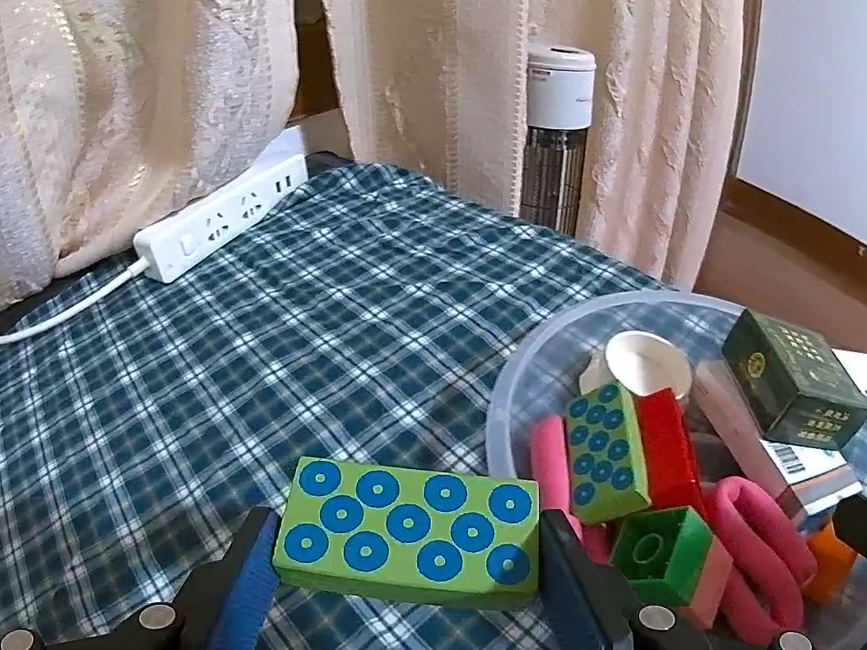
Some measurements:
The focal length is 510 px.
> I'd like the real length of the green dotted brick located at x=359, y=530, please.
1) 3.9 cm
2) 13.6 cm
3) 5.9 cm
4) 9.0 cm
3
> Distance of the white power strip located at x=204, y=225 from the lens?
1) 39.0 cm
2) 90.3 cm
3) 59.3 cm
1
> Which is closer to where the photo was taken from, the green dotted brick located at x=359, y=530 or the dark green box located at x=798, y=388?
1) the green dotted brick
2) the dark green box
1
